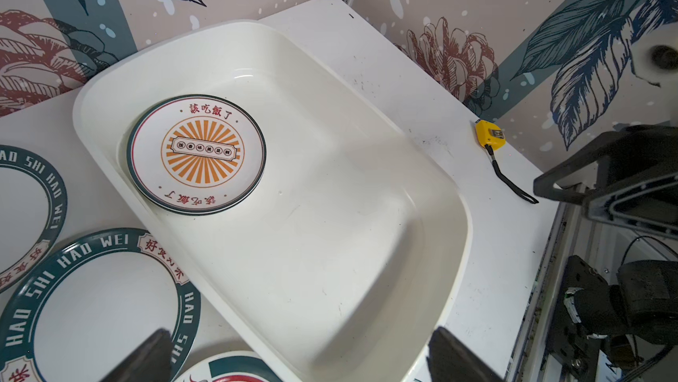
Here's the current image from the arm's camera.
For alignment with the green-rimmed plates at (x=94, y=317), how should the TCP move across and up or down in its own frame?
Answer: 21.6 cm left, 15.3 cm down
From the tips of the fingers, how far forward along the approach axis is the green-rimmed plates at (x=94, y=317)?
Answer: 13.1 cm
